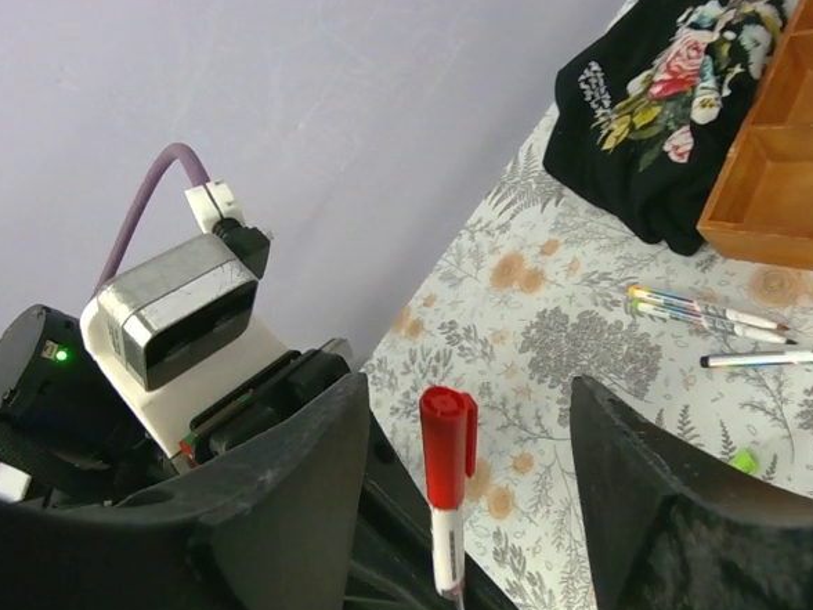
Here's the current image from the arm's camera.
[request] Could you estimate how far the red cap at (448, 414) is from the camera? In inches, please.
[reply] 5.9 in
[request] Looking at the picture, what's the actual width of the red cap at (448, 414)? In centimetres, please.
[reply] 1.4 cm
